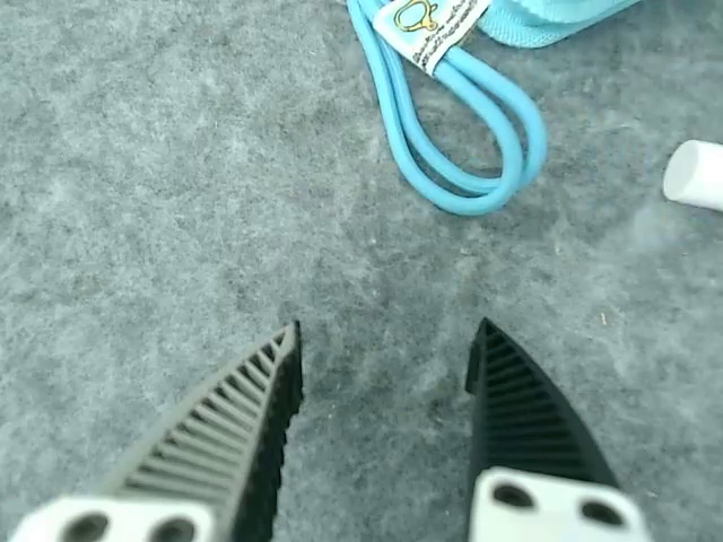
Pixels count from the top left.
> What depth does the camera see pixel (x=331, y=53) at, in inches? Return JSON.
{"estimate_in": 7.2}
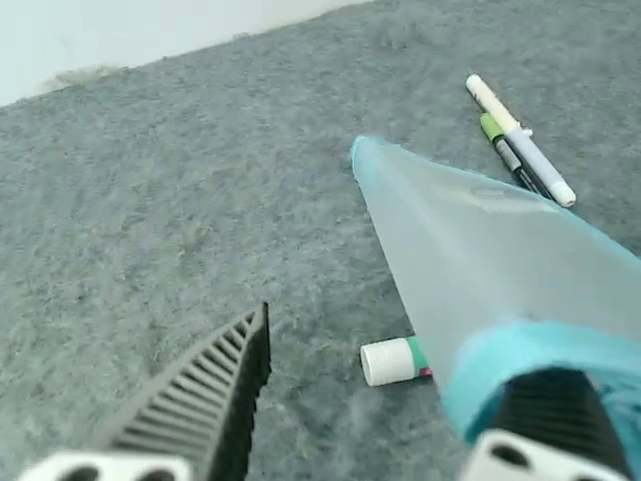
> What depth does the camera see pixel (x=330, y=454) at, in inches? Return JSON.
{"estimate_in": 7.6}
